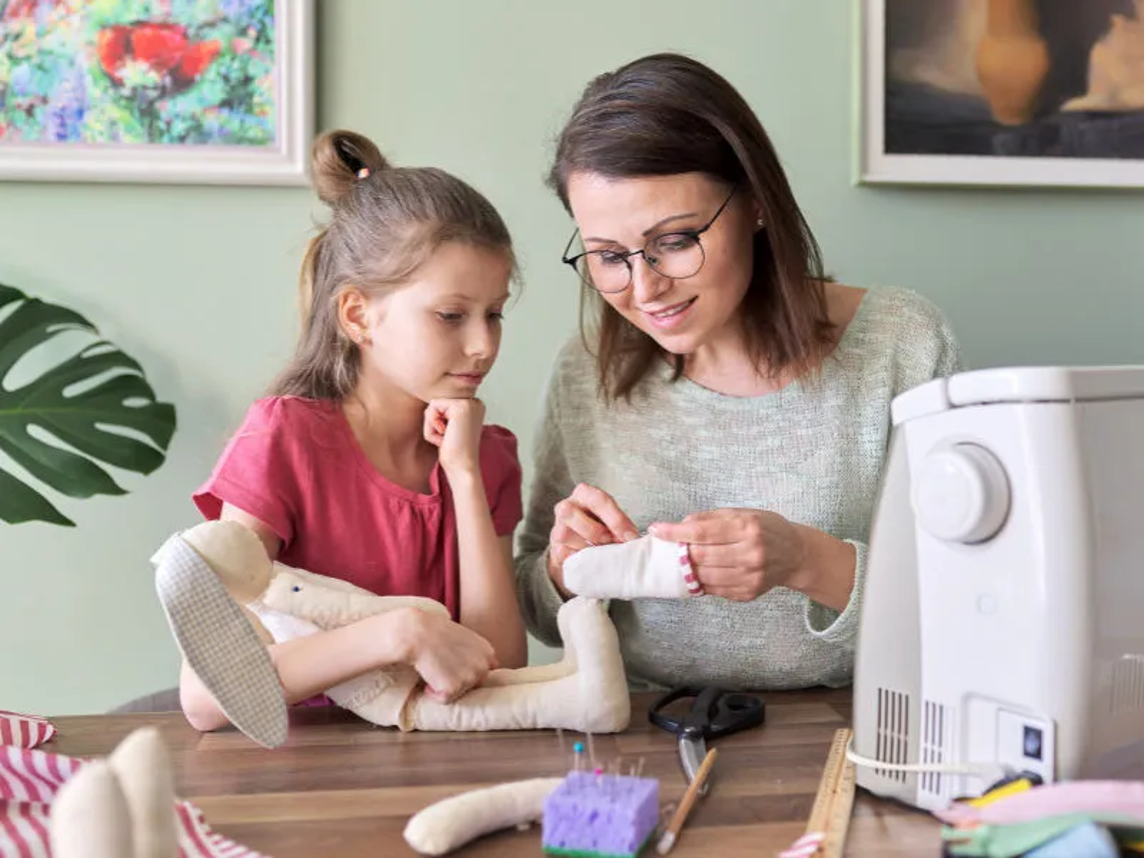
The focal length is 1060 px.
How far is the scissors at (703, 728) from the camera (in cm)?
99.2
